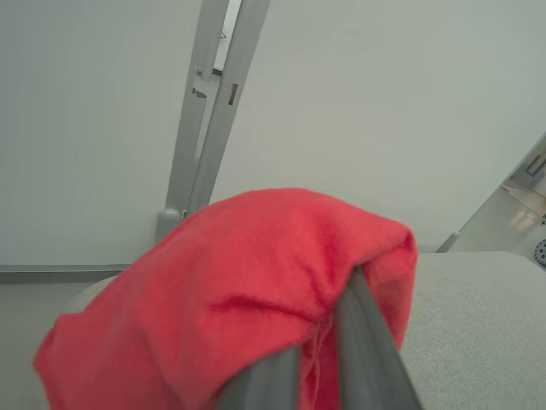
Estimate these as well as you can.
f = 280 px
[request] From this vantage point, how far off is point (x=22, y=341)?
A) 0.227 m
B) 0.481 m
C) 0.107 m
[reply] B)
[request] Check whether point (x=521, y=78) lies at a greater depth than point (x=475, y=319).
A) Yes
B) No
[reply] A)
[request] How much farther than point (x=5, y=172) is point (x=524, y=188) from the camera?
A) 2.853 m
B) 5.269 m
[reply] A)
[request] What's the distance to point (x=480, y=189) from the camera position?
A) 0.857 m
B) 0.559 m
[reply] A)
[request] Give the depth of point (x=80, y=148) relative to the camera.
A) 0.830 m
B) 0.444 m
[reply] B)
